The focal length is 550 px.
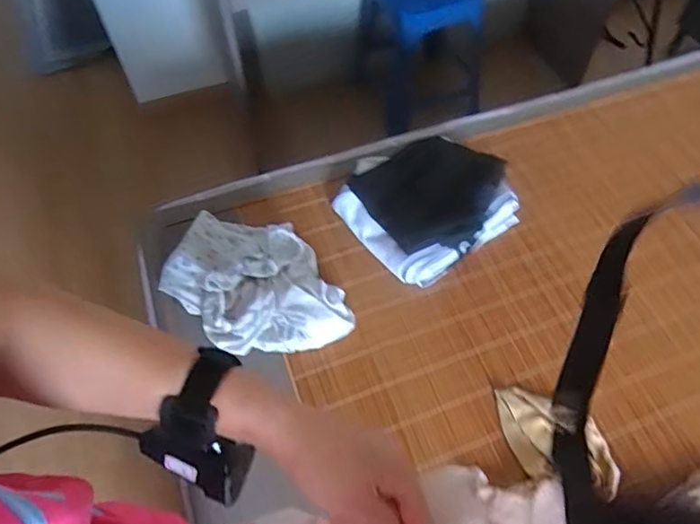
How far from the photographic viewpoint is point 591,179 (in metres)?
1.062

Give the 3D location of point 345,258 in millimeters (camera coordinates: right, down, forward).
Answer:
(-8, -6, 939)

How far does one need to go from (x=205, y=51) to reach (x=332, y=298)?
1221mm

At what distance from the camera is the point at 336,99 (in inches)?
76.23

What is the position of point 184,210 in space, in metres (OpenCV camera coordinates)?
(-0.299, -0.094, 1.000)

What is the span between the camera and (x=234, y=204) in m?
1.008

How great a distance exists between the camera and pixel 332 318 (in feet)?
2.700

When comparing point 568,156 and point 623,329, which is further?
point 568,156

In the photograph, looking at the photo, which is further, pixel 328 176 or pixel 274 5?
pixel 274 5

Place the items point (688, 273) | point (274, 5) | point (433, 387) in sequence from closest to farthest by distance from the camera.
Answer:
point (433, 387) < point (688, 273) < point (274, 5)

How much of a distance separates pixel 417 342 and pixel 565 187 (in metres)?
0.461

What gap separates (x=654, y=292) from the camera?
0.910 meters

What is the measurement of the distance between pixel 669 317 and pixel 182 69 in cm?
160.4

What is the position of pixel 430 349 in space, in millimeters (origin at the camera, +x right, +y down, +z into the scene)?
(123, 134, 843)

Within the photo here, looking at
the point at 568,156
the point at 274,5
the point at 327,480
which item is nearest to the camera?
the point at 327,480

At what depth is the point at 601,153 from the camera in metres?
1.090

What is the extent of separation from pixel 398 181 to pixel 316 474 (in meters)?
0.642

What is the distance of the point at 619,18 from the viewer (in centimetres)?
201.9

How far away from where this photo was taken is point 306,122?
197.6cm

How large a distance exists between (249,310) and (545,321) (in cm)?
45.4

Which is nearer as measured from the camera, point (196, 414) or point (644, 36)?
point (196, 414)

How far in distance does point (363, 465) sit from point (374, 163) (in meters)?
0.727

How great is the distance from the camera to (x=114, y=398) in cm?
37.6
